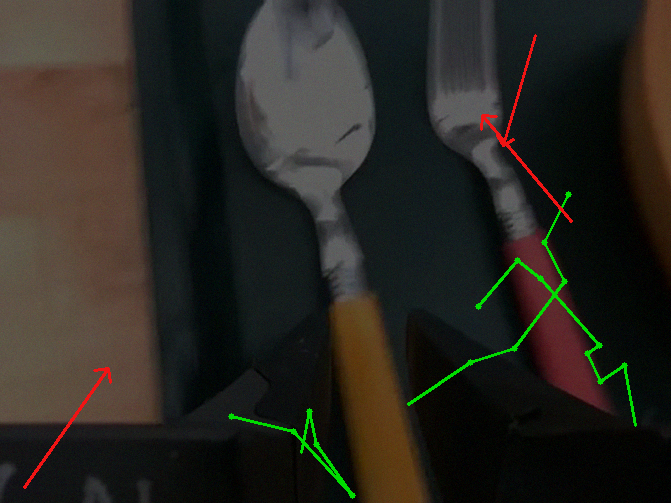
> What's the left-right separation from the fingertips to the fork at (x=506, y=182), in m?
0.050 m right
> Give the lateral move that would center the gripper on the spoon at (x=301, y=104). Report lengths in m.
0.018 m left
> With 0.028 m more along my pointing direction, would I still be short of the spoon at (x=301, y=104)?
yes
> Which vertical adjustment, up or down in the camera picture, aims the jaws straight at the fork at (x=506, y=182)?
up
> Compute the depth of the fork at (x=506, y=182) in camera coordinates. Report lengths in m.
roughly 0.151 m
